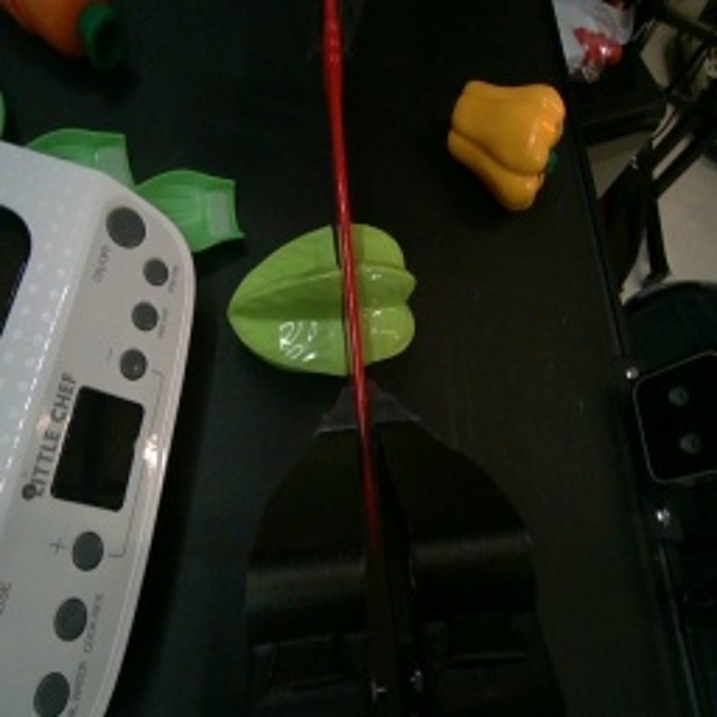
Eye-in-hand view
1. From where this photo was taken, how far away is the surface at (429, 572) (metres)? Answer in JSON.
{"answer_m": 0.074}
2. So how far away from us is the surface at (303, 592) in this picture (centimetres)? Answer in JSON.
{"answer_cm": 7.4}
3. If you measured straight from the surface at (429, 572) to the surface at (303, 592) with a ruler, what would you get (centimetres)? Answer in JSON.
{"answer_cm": 2.1}
